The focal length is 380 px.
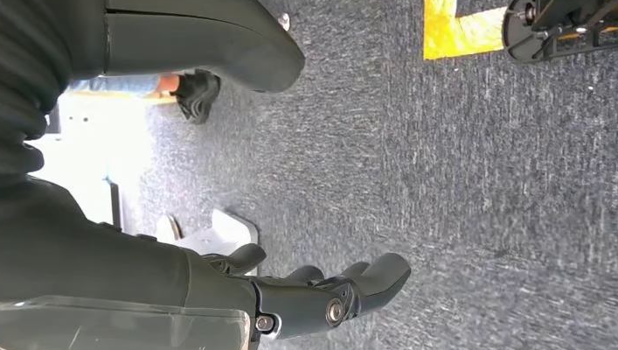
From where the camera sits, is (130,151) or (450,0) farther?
(130,151)

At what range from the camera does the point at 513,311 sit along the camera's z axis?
61.3 centimetres

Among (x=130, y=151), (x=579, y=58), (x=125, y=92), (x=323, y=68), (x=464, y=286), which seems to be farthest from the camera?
(x=130, y=151)

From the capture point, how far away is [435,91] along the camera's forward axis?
0.69m

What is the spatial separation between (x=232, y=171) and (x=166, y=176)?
763mm

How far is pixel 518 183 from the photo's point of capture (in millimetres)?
588

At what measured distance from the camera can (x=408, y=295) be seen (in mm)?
778

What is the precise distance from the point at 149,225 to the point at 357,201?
1840 millimetres

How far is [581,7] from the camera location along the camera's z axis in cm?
44.0

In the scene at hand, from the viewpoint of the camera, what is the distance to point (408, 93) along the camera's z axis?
732mm

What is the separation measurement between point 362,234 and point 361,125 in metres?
0.25

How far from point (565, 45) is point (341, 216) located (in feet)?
1.86

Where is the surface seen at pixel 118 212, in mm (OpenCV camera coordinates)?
(-1523, 297, 2968)

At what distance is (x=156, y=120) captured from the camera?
2.00 metres

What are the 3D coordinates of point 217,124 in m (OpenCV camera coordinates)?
(-0.347, -0.190, 1.416)

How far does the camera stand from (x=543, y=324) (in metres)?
0.58

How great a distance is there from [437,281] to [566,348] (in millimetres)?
221

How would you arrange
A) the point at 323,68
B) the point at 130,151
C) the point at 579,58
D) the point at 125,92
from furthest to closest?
the point at 130,151 > the point at 125,92 > the point at 323,68 > the point at 579,58

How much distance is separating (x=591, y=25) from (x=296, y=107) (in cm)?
68.2

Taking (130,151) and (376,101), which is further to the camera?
(130,151)

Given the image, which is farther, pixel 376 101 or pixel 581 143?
pixel 376 101

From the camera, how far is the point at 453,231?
2.250ft

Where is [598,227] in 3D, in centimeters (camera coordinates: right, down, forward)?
(39.2, 7.1, 51.2)
